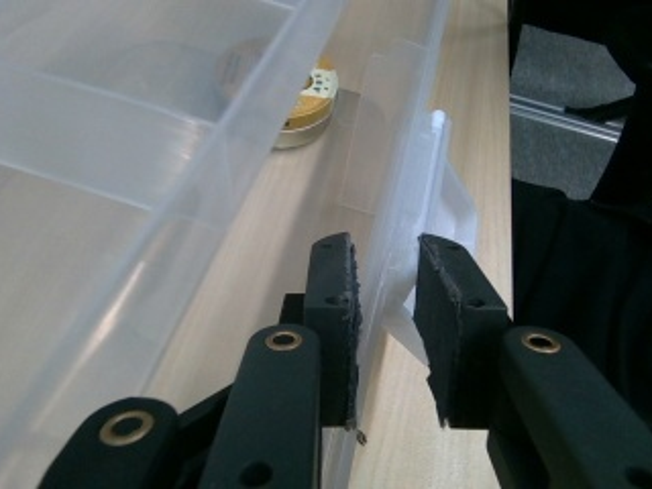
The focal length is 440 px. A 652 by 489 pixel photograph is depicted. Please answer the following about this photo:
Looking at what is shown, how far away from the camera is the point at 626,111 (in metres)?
1.262

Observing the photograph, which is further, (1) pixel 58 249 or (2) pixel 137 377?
(1) pixel 58 249

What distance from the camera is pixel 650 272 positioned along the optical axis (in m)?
0.309

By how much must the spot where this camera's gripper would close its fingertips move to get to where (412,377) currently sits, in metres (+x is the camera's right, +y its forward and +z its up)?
(0.024, 0.084, -0.052)

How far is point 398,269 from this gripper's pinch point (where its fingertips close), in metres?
0.015

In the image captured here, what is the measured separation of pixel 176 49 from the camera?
28.9 cm

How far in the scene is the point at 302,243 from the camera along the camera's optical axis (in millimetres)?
227

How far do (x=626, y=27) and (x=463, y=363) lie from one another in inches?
14.71

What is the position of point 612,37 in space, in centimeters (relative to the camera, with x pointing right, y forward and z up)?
(22.2, 33.1, 16.1)

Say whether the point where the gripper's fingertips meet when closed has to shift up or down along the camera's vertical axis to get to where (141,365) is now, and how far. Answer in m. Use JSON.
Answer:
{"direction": "down", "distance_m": 0.042}

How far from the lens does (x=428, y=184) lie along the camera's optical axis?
0.118 metres

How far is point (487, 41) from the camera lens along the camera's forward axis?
342 mm

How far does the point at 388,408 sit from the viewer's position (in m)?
0.189

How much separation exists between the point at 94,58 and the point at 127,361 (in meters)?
0.197

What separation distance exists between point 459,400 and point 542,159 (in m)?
1.277

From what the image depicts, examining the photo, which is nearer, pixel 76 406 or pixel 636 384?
pixel 76 406

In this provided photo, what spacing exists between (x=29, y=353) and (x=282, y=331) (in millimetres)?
163

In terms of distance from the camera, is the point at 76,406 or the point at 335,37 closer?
the point at 76,406

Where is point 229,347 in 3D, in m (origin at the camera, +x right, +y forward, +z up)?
(-0.042, 0.195, -0.045)

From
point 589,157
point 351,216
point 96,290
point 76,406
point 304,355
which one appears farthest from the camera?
point 589,157

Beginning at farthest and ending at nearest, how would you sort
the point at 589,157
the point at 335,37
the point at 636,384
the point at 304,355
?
the point at 589,157 > the point at 335,37 > the point at 636,384 > the point at 304,355

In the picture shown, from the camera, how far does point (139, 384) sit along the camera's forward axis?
0.180 m

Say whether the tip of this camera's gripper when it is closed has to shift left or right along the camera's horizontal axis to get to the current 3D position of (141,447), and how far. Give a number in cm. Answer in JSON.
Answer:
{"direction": "left", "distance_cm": 3.7}

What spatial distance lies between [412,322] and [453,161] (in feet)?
0.637

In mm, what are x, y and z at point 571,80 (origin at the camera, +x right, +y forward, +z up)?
(790, 1379, 528)

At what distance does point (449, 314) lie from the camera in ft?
0.252

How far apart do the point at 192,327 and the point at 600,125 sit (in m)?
1.461
